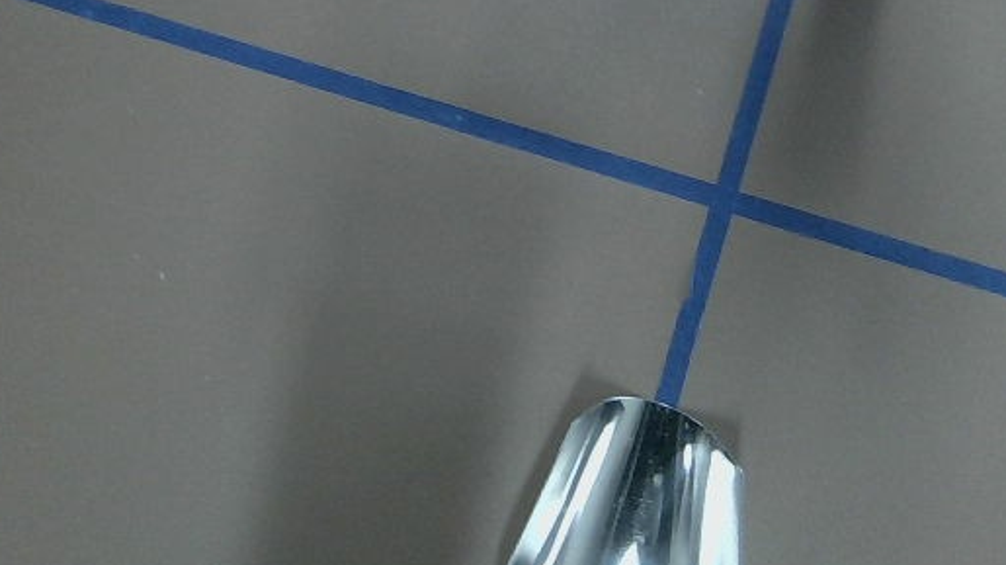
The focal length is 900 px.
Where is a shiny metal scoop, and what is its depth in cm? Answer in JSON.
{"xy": [626, 554], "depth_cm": 34.2}
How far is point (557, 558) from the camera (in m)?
0.342
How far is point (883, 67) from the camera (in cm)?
38.4
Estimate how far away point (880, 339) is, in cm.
37.2
